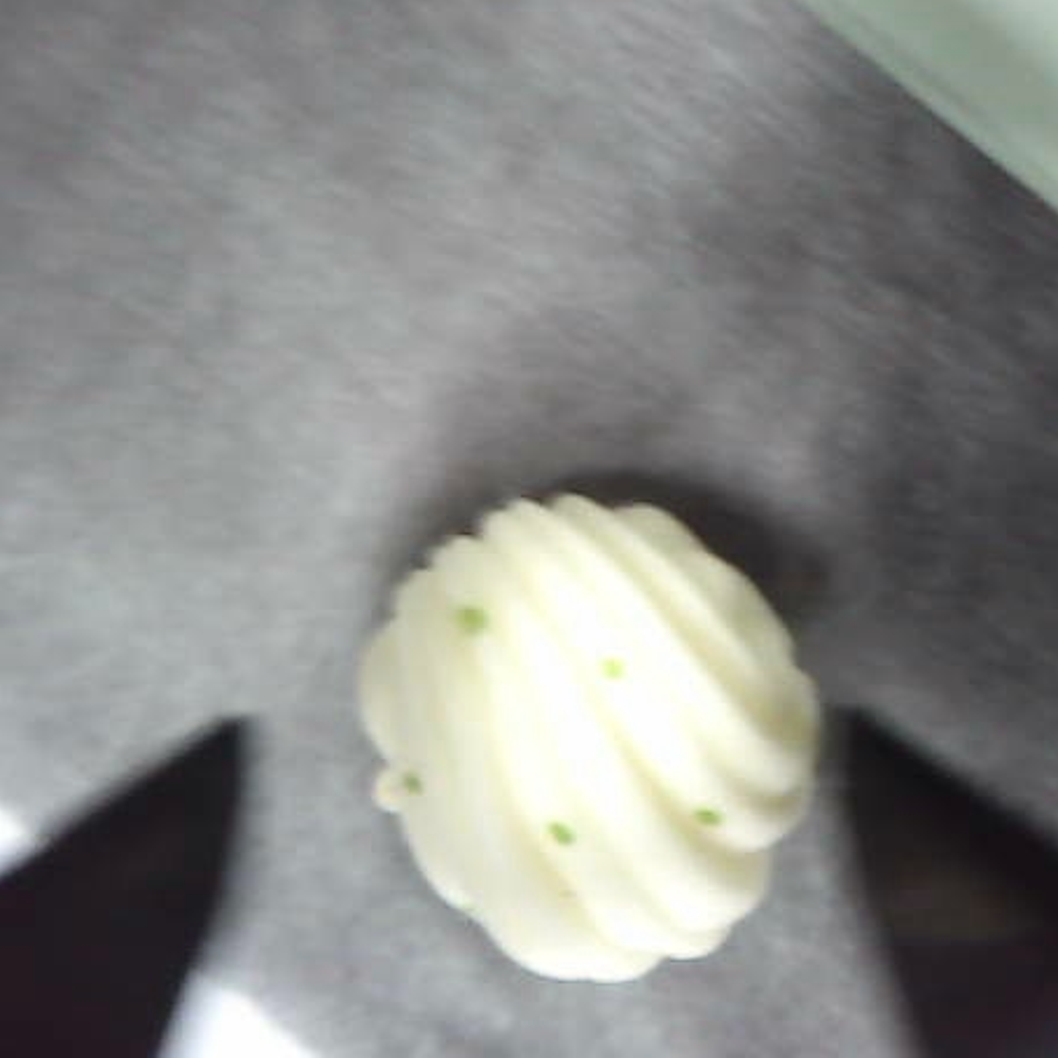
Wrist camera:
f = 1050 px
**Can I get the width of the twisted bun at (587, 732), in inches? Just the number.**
2.2

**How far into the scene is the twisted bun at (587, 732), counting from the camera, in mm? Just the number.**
113

